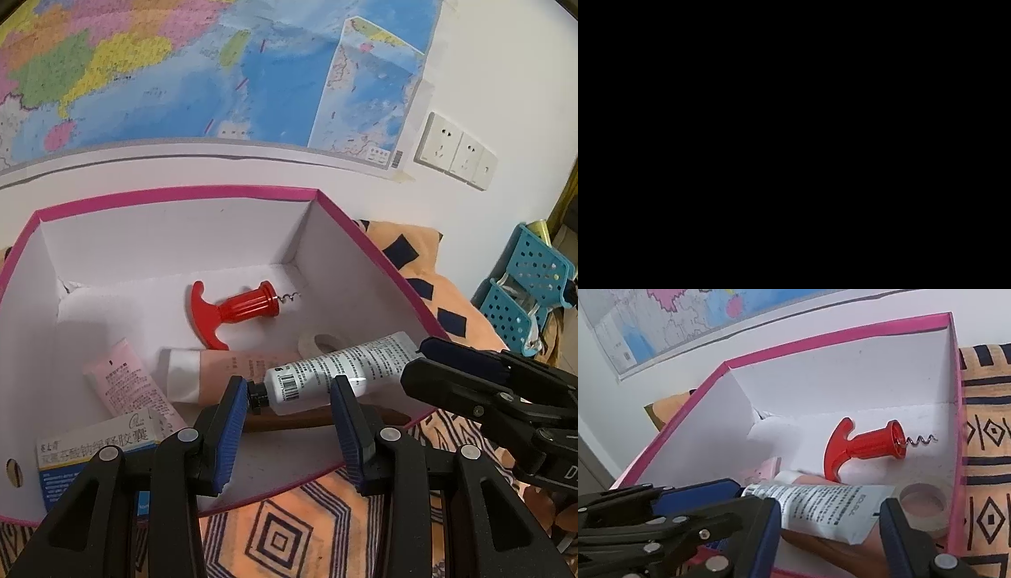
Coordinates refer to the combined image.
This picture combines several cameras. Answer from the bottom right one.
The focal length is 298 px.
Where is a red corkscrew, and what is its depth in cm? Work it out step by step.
Pixel: (864, 444)
Edges: (823, 457), (902, 427)
Span in the image = √((902 − 823)² + (457 − 427)²) = 85 px
Physical span ≈ 8.5 cm
Depth = focal length × physical span ÷ span in the image = 298 × 8.5 ÷ 85 = 29.8 cm
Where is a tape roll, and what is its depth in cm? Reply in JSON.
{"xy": [923, 507], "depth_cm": 21.0}
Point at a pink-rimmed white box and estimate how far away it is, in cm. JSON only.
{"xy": [841, 336], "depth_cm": 29.5}
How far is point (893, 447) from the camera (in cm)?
26.5
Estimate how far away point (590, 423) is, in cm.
100.6
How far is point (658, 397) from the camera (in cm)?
60.8
